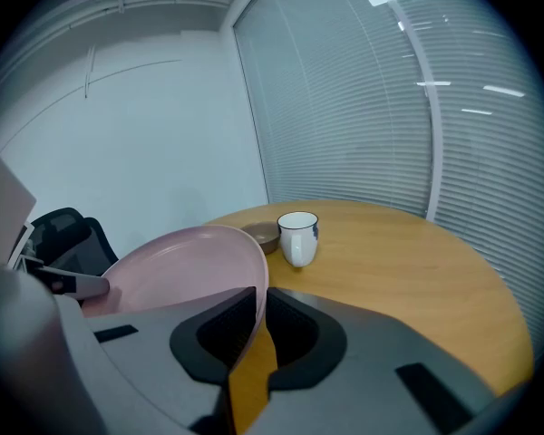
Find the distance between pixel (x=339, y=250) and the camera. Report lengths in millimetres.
267
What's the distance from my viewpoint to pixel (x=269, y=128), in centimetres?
85.1
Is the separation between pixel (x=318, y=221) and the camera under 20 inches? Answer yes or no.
Yes.
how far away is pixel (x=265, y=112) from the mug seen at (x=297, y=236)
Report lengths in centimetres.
98.3
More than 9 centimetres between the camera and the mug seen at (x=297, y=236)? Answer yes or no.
Yes.
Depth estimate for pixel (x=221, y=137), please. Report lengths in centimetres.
92.9
